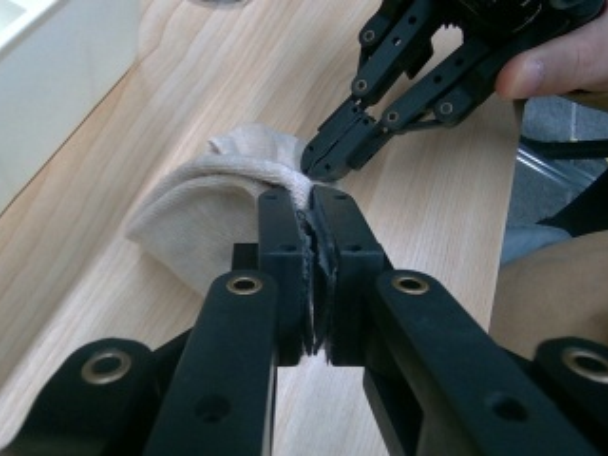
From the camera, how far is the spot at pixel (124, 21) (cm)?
Roughly 17.7 cm from the viewpoint.
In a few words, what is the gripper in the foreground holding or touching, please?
A light-coloured piece of fabric.
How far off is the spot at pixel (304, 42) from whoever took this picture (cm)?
The camera is 26.1 cm from the spot at pixel (304, 42).
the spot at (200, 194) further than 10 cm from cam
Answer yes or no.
yes
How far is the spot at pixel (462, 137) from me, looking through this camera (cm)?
About 27.1 cm.
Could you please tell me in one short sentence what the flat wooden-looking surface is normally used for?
It is normally used for placing things on or working at.
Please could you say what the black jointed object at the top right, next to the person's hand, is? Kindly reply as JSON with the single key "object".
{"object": "gripper"}
